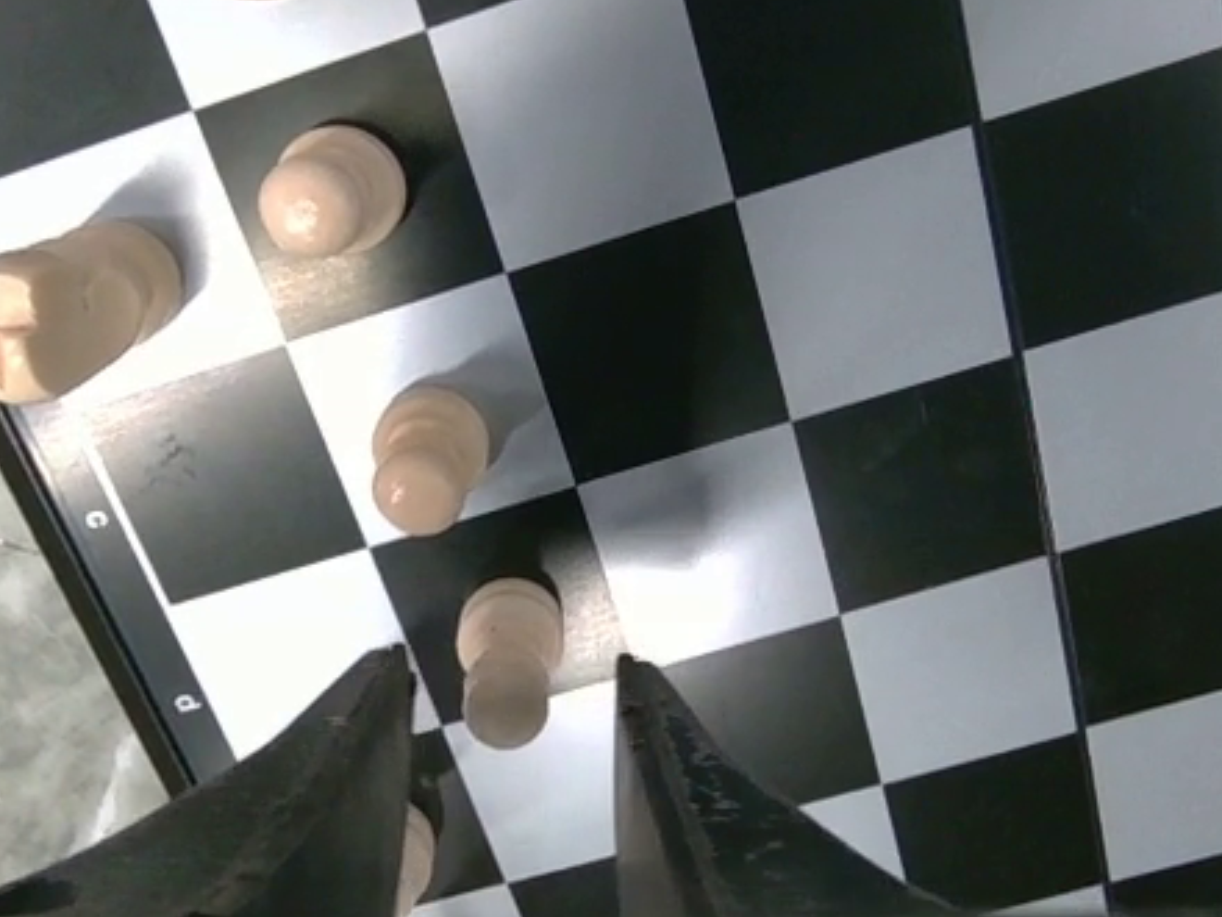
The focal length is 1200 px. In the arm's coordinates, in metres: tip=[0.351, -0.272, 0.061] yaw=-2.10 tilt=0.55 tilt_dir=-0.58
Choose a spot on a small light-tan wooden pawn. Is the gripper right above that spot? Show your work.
Small light-tan wooden pawn: pixel (509, 643)
Where the gripper would land: (516, 638)
Error right in the picture ≈ -0.001 m
Error up in the picture ≈ -0.002 m
Picture right, in the arm's axes = (cos(yaw), sin(yaw)) = (cos(-2.10), sin(-2.10)) = (-0.505, -0.863)
Picture up, in the arm's axes = (-sin(yaw), cos(yaw)) = (0.863, -0.505)
Move = error right * picture right + error up * picture up = -0.001 * (-0.505, -0.863) + (-0.002) * (0.863, -0.505) = (-0.001, 0.002) m
New position = tip + move = (0.351, -0.272) + (-0.001, 0.002) = (0.350, -0.270) m
Length of the move = sqrt((-0.001)^2 + 0.002^2) = 0.002 m
Lined up (within 0.02 m)? 0.002 < 0.02, so yes
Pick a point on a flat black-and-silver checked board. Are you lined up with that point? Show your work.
Flat black-and-silver checked board: pixel (1167, 423)
Where the gripper would land: (516, 638)
Error right in the picture ≈ 0.092 m
Error up in the picture ≈ 0.026 m
Picture right, in the arm's axes = (cos(yaw), sin(yaw)) = (cos(-2.10), sin(-2.10)) = (-0.505, -0.863)
Picture up, in the arm's axes = (-sin(yaw), cos(yaw)) = (0.863, -0.505)
Move = error right * picture right + error up * picture up = 0.092 * (-0.505, -0.863) + 0.026 * (0.863, -0.505) = (-0.024, -0.093) m
New position = tip + move = (0.351, -0.272) + (-0.024, -0.093) = (0.327, -0.365) m
Length of the move = sqrt((-0.024)^2 + (-0.093)^2) = 0.096 m
Lined up (within 0.02 m)? 0.096 >= 0.02, so no
